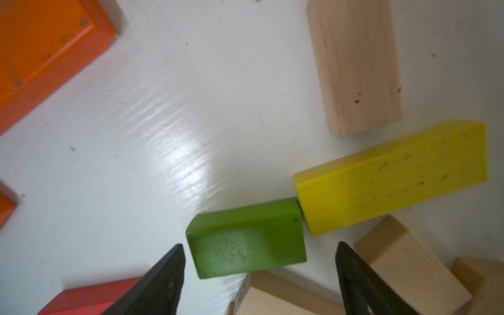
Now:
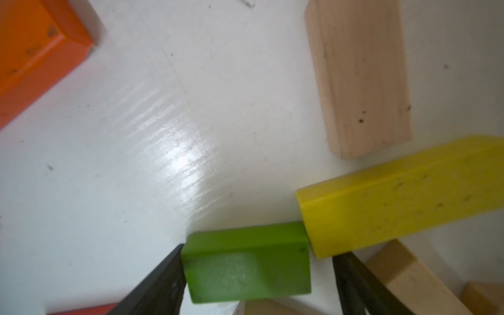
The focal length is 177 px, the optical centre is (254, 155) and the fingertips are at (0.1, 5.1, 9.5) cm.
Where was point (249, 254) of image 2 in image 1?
[248, 228]
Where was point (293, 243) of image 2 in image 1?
[288, 215]
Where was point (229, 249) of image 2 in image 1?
[231, 225]
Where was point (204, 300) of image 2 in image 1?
[210, 275]
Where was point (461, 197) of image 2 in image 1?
[440, 176]
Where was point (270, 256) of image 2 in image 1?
[268, 228]
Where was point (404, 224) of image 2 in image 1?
[389, 201]
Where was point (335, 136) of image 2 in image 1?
[334, 116]
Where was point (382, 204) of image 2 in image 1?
[370, 184]
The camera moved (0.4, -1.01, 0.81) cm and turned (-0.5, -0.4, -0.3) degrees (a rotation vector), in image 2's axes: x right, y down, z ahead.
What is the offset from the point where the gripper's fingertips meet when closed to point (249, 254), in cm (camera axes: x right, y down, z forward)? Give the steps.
Match in image 1: (248, 228)
Lens distortion: small, but non-square pixels can throw off triangulation
Estimated depth ≈ 8.2 cm
Right of the camera ≈ -0.2 cm
Down from the camera ≈ 4.3 cm
Offset = (right, down, depth) - fingertips = (-0.2, 4.3, 8.2) - (0.1, 5.1, 9.5) = (-0.3, -0.8, -1.3) cm
Between the fingers? maybe
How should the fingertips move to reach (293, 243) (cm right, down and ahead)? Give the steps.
Match in image 1: (288, 215)
Lens distortion: small
Corrected for the turn = (288, 215) rotated by (0.5, 0.4, 0.3) degrees = (289, 214)
Shift in y = 214 - 243 = -29 px
Pixels from centre = 214 - 155 = 59 px
Depth = (focal length × move down - pixels from centre × move ahead) / shift = (177 × (-1.01) - 59 × 0.81) / (-29) = (-178.77 - 47.79) / (-29) = -226.56 / (-29) = 7.8 cm
Right of the camera ≈ 1.7 cm
Down from the camera ≈ 3.7 cm
Offset = (right, down, depth) - fingertips = (1.7, 3.7, 7.8) - (0.1, 5.1, 9.5) = (1.6, -1.4, -1.7) cm
Between the fingers? no
